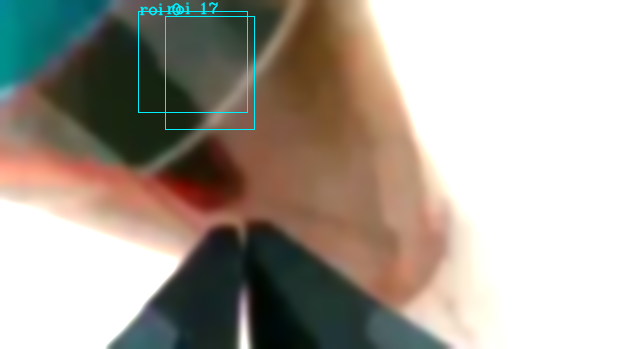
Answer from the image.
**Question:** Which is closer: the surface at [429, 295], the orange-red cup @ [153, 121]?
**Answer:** The orange-red cup @ [153, 121] is closer to the camera.

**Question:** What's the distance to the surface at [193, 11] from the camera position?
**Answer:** That's 0.077 metres.

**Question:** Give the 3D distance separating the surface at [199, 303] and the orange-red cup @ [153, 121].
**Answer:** It comes to 0.026 metres.

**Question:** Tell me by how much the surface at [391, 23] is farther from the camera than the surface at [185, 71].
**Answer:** Roughly 0.165 metres farther from the camera.

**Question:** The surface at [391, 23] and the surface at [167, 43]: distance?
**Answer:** About 0.180 metres, straight-line.

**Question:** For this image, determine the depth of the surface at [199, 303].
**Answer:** I'd estimate 0.073 metres.

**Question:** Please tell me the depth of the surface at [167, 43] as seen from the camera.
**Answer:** It's about 0.077 metres away.

